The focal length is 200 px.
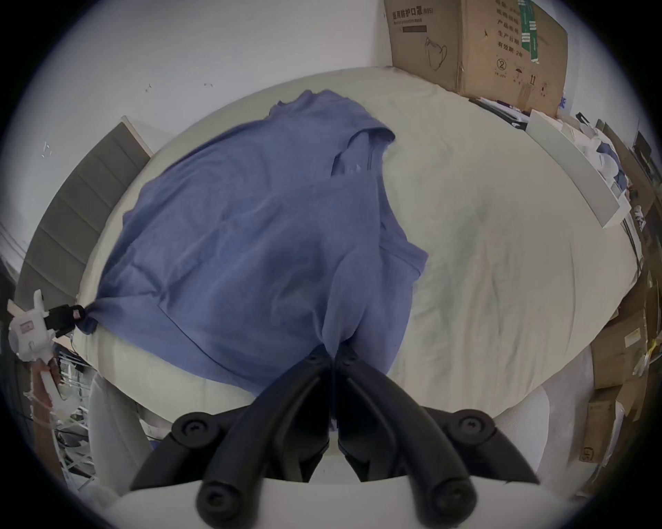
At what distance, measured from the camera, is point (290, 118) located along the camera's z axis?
11.78 inches

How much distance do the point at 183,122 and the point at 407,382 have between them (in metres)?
1.392

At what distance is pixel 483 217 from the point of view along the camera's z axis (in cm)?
15.0

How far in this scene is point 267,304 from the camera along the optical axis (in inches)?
5.78

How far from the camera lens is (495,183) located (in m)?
0.165

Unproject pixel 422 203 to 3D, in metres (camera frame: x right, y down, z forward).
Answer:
(0.088, -0.059, 0.169)

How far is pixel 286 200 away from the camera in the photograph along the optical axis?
7.67 inches

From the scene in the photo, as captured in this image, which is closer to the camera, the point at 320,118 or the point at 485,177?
the point at 485,177

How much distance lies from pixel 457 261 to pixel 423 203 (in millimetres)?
65

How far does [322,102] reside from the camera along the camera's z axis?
31.6 centimetres

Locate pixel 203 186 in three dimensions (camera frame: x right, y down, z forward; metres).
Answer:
(-0.212, -0.131, 0.265)

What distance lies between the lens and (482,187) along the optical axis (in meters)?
0.165

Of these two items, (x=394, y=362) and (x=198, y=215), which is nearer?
(x=394, y=362)

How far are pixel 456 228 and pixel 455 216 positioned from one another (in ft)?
0.050

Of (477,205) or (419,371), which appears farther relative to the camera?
(477,205)

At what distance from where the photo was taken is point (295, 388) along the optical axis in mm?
66

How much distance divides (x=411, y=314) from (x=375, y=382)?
7.4 centimetres

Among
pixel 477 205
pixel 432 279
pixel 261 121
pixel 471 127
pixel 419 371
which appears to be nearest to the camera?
pixel 419 371

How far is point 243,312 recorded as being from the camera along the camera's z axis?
149 mm

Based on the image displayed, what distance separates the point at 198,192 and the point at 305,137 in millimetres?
194

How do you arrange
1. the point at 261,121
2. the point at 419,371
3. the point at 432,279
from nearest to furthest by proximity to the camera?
the point at 419,371
the point at 432,279
the point at 261,121

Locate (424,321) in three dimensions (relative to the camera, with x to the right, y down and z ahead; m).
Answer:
(0.066, 0.040, 0.124)

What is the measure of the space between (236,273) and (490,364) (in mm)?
219
